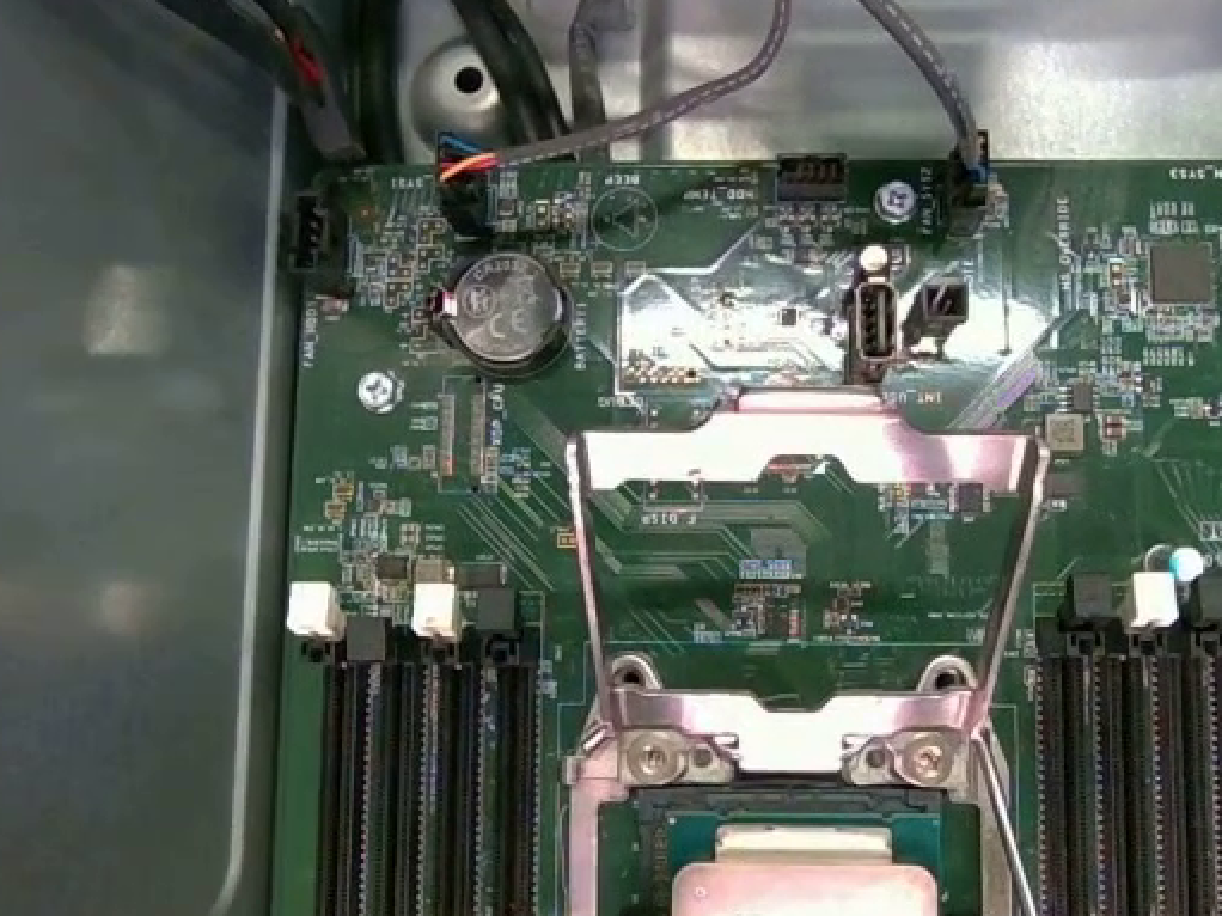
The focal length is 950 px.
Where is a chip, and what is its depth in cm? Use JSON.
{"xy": [1177, 264], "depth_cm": 17.3}
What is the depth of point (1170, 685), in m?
0.16
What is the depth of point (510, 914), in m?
0.16
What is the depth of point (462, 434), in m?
0.17
